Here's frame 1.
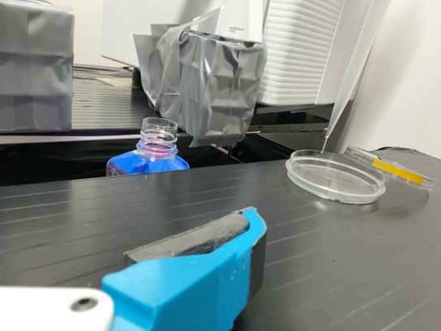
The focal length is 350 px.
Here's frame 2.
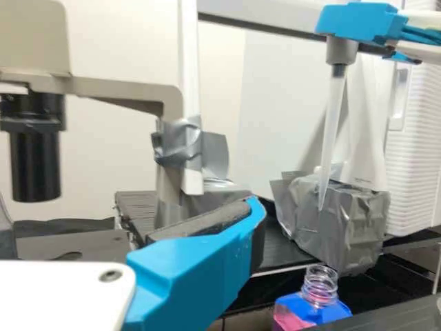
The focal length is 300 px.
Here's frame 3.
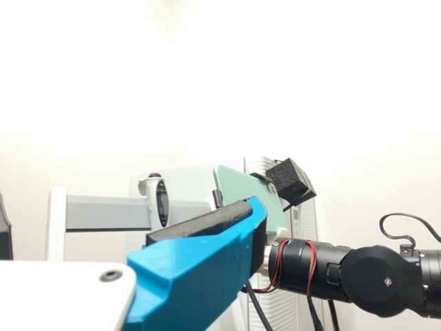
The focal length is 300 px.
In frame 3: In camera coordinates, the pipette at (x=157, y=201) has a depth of 46.1 cm.
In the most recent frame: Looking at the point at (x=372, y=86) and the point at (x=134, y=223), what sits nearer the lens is the point at (x=134, y=223).
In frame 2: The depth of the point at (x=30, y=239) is 40.8 cm.
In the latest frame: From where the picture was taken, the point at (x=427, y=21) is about 74.5 cm away.
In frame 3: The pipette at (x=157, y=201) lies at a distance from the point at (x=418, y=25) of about 77.2 cm.
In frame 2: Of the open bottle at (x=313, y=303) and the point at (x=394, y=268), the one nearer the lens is the open bottle at (x=313, y=303).
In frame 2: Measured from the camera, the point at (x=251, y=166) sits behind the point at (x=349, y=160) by 29.3 cm.
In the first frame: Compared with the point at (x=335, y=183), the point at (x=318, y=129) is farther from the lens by 35.5 cm.
